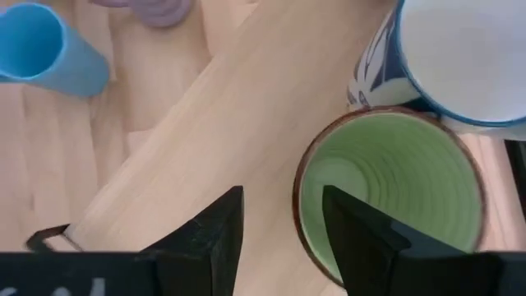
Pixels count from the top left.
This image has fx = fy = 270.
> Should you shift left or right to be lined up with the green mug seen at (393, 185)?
right
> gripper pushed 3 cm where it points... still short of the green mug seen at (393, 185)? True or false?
true
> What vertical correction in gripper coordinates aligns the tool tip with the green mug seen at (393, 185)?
3.1 cm down
